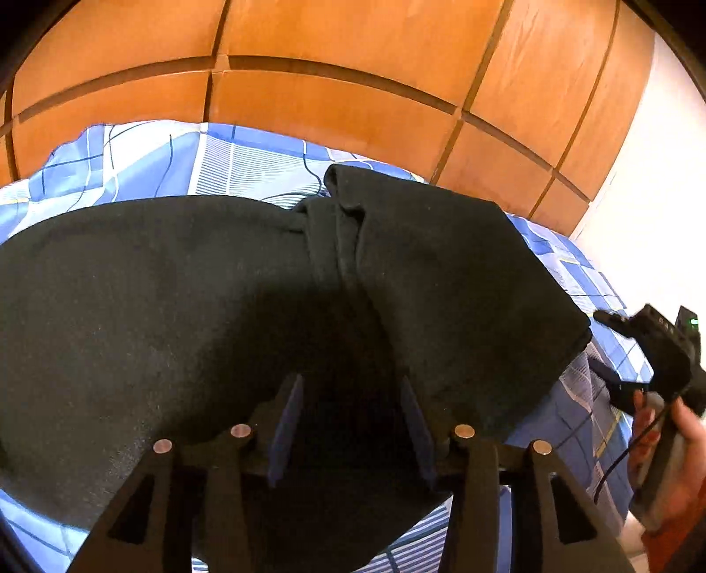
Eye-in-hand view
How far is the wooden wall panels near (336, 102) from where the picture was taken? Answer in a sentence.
Seen from the camera, the wooden wall panels near (336, 102) lies at a depth of 12.2 inches.
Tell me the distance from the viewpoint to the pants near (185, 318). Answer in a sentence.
Relative to the camera, the pants near (185, 318) sits at a depth of 5.3 inches.
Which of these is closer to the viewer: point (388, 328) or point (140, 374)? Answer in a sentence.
Comparing point (388, 328) and point (140, 374), the smaller distance from the camera belongs to point (140, 374).
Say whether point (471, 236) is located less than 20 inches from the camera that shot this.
yes
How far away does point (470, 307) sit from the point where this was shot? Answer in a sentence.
The distance from the camera to point (470, 307) is 7.2 inches.
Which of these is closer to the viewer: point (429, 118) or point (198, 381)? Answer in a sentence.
Looking at point (429, 118) and point (198, 381), what sits nearer the lens is point (198, 381).
